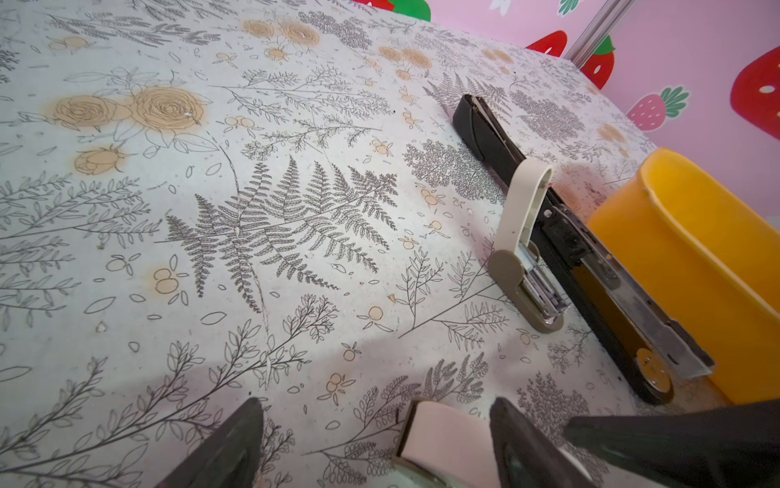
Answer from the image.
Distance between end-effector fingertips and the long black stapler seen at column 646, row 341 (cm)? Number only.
23.7
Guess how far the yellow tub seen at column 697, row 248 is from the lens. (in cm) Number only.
18.8
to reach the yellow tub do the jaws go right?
yes
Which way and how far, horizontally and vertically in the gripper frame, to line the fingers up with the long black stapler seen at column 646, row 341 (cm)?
20.8 right, 6.1 down
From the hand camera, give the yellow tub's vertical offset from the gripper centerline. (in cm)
0.8 up
